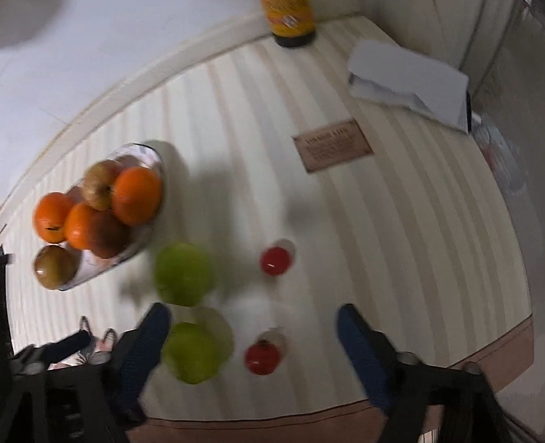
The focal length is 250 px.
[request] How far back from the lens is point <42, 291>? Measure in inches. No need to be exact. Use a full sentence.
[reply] Relative to the camera, point <42, 291> sits at a depth of 12 inches.
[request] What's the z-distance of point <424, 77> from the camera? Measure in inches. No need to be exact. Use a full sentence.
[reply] The distance from the camera to point <424, 77> is 9 inches.
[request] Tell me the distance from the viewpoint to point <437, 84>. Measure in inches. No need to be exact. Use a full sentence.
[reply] The distance between the lens and point <437, 84> is 9 inches.
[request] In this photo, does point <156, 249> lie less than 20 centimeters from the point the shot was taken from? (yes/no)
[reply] No.
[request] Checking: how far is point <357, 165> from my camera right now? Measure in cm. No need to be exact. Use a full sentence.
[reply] The distance between the lens and point <357, 165> is 24 centimeters.
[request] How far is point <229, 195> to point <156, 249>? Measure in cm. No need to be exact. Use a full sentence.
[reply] The estimated distance from point <156, 249> to point <229, 195> is 11 centimeters.
